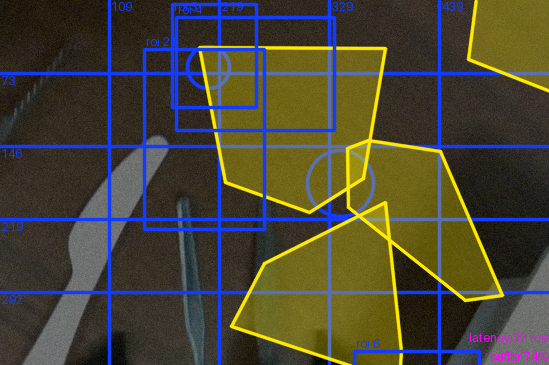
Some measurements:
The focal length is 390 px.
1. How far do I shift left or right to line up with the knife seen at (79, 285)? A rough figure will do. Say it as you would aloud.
seven centimetres left
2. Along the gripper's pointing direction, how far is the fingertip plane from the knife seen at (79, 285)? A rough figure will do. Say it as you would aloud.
nine centimetres
